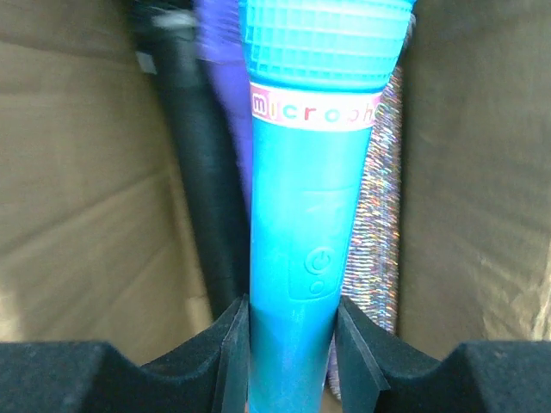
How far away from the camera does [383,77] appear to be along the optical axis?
3.39 inches

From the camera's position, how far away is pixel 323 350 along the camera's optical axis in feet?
0.408

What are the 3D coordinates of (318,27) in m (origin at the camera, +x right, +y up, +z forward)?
(0.009, 0.036, 0.075)

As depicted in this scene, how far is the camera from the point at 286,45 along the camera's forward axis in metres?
0.078

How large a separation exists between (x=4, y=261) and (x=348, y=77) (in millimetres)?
108

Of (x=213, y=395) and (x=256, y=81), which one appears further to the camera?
(x=256, y=81)

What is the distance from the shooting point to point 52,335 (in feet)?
0.426

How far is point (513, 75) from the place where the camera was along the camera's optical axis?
0.107m

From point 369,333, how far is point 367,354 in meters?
0.016

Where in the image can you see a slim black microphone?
[196, 190]

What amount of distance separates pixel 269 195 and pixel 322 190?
1.4 cm

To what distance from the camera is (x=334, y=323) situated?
12.4cm

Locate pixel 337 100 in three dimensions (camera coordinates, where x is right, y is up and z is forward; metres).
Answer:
(0.014, 0.024, 0.084)

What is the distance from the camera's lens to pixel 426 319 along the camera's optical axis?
16.9cm

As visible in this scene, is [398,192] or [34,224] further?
[398,192]

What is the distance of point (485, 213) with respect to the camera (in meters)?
0.123

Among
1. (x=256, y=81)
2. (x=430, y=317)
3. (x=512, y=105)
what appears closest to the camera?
(x=256, y=81)
